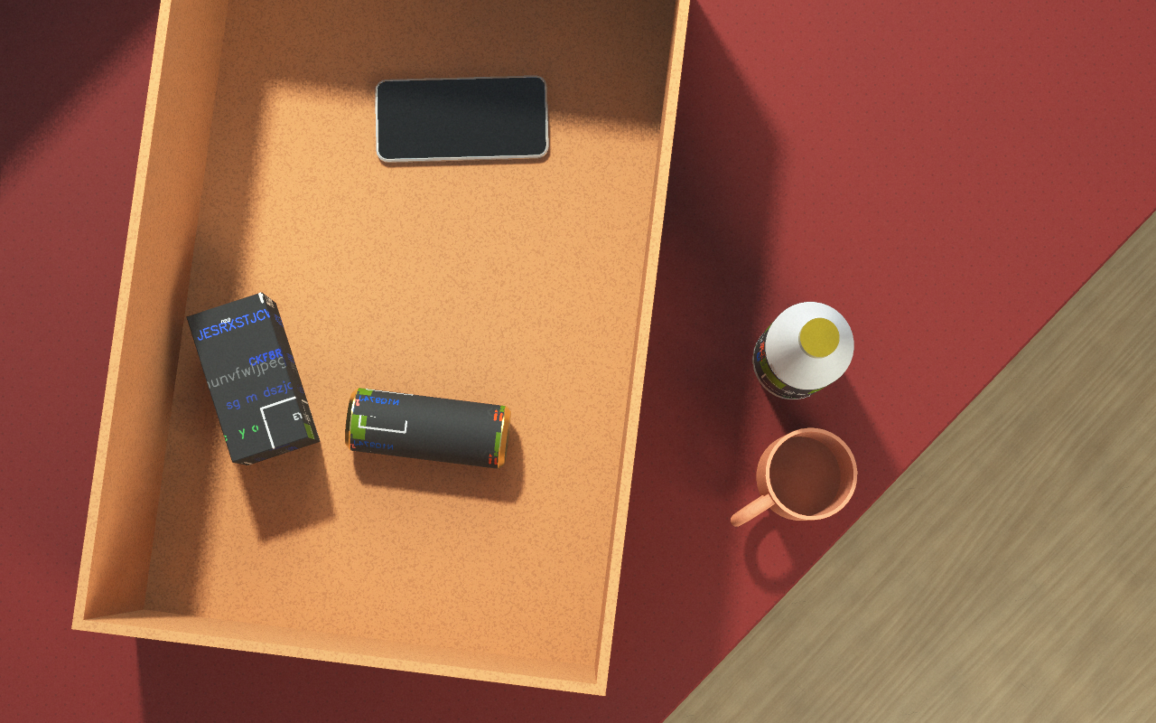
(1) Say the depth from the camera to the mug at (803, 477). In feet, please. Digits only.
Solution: 5.9
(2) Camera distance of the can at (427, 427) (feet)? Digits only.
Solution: 5.7
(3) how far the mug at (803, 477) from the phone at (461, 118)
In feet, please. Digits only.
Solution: 1.4
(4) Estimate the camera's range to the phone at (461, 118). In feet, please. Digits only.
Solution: 5.9
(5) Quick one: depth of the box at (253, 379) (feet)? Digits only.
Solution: 5.6
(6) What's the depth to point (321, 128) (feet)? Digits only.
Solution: 6.0
